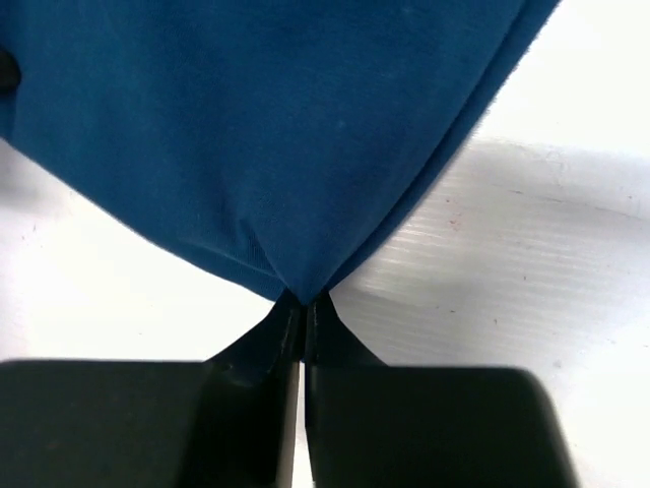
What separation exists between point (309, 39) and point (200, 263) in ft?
0.301

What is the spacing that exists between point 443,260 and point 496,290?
0.062 feet

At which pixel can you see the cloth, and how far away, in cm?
(273, 132), 13.4 cm

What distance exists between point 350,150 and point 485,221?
0.047 meters

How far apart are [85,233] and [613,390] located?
216 mm

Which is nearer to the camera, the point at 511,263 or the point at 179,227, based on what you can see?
the point at 511,263

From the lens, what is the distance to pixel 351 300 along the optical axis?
0.146 m

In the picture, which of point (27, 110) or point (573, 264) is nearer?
point (573, 264)

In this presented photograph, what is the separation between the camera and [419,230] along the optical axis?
0.428 feet

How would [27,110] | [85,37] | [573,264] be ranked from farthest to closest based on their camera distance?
[27,110], [85,37], [573,264]

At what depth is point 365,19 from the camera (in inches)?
4.50

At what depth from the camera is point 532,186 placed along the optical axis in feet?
0.381

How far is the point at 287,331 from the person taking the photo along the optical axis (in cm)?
9.7

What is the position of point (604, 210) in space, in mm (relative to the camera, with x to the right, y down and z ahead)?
(79, -11, 111)

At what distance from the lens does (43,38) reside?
0.509 feet

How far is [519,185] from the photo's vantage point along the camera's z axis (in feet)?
0.384

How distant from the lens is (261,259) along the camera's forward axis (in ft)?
0.480

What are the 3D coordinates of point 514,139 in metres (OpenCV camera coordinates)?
(0.055, -0.032, 0.114)
